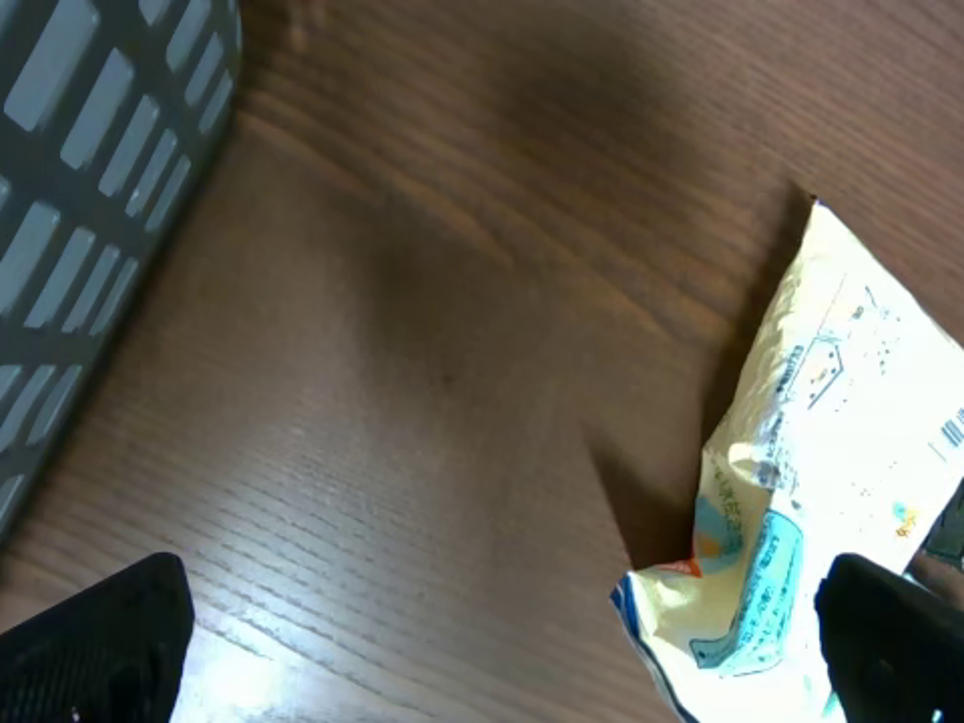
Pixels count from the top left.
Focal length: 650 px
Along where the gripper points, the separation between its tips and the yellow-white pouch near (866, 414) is 14.5 cm.
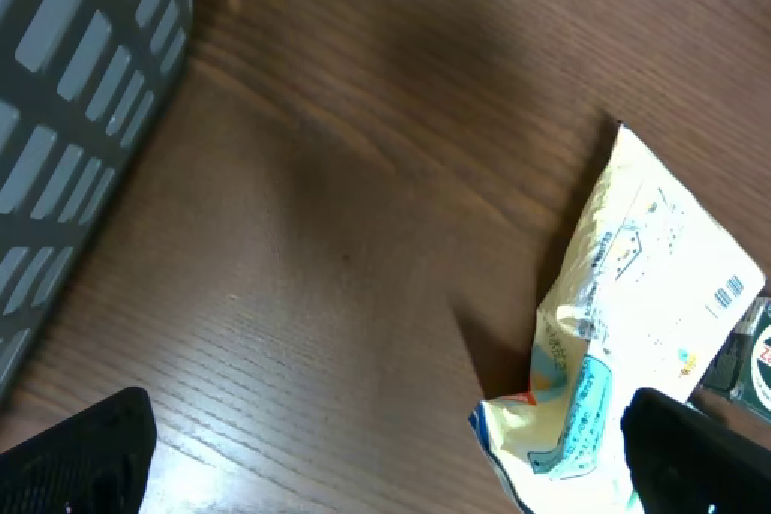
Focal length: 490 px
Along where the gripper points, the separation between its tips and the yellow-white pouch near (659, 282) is 14.5 cm.
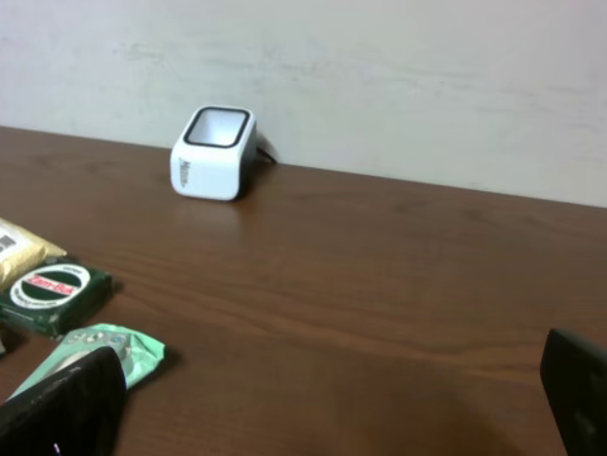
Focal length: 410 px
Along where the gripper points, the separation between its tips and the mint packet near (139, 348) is 14.5 cm.
